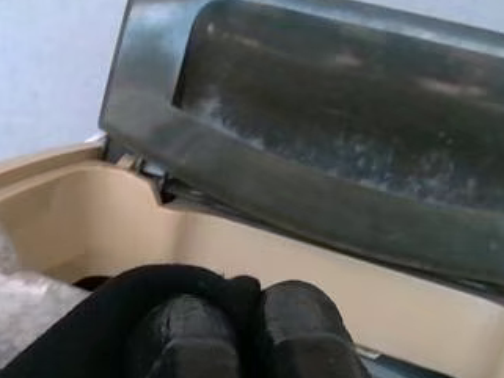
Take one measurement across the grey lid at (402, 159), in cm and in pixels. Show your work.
Actual size ≈ 17.7 cm
Edges: (381, 258), (434, 20)
Apparent size = √((434 − 381)² + (258 − 20)²) = 244 px
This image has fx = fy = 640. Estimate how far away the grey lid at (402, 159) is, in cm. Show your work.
Distance = focal length × actual size ÷ apparent size = 640 × 17.7 ÷ 244 = 46.4 cm
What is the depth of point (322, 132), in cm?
47.6
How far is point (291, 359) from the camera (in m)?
0.075
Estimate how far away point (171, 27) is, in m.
0.488
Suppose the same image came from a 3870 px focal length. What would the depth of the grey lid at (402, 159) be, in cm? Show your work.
Distance = focal length × actual size ÷ apparent size = 3870 × 17.7 ÷ 244 = 280.7 cm
